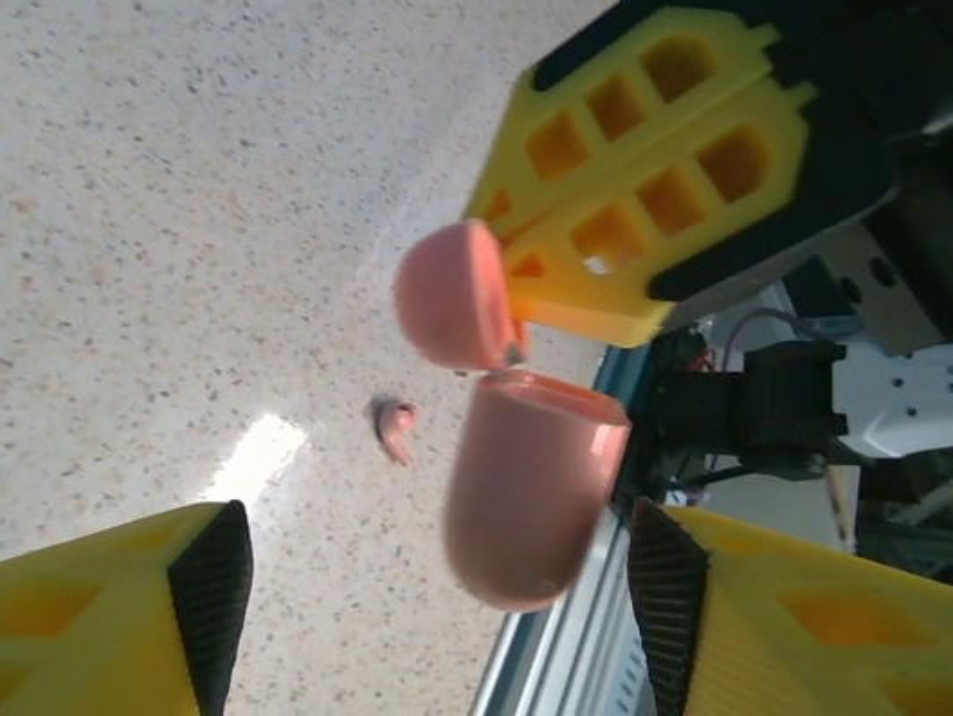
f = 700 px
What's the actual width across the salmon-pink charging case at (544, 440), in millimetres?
Around 21 millimetres across.

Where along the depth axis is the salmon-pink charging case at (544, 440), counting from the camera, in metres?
It's 0.091 metres away.

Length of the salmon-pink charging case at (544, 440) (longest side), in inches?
1.2 inches or so.

